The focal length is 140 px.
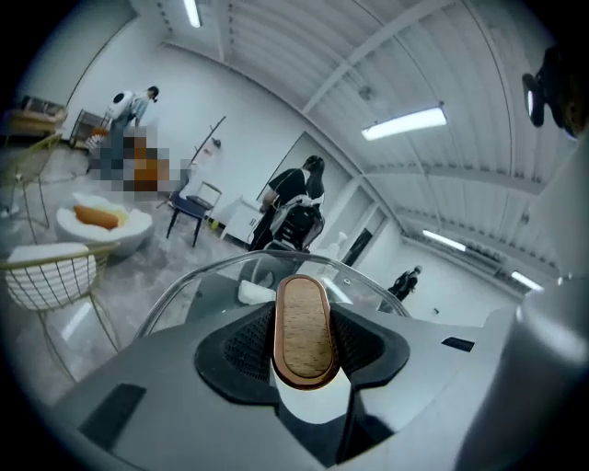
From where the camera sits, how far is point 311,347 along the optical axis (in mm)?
65

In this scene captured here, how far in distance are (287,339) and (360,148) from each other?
11.107 feet

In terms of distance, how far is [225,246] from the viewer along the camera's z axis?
212.0 cm

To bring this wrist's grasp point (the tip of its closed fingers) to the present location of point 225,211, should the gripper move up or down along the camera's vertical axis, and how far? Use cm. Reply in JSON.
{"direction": "up", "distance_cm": 48.7}

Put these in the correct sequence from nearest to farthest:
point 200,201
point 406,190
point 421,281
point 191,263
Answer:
1. point 191,263
2. point 200,201
3. point 406,190
4. point 421,281

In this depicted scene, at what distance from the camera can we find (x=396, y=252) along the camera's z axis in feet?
15.048

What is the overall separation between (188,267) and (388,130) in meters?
2.860

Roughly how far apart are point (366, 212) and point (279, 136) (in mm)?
2956

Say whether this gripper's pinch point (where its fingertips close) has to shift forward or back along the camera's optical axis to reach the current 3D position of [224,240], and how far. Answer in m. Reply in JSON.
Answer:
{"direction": "forward", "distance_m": 2.142}

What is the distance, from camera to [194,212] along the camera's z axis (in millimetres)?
1443

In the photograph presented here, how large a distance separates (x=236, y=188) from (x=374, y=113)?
2.653m

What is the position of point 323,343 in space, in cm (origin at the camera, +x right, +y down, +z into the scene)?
(1.4, 6.3, 6.7)

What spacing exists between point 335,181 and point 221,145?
255.2 centimetres

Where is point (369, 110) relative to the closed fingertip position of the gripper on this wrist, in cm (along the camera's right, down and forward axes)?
(105.6, -190.5, 145.4)

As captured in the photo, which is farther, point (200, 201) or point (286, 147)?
point (286, 147)

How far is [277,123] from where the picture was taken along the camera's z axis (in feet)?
7.641

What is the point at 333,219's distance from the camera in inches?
131.22

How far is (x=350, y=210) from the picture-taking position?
3506mm

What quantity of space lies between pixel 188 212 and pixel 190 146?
1611mm

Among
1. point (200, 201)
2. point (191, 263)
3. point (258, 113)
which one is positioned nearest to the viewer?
point (191, 263)

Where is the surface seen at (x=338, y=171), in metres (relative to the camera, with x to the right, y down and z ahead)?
(0.942, -1.483, 3.117)

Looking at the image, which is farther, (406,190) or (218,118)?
(406,190)

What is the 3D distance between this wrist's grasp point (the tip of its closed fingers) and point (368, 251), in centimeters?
449.1

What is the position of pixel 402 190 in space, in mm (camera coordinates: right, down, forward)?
(2514, -1034, 2857)

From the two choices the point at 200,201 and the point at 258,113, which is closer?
the point at 200,201

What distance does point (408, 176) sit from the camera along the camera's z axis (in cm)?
207.7

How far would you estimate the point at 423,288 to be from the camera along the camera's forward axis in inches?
131.02
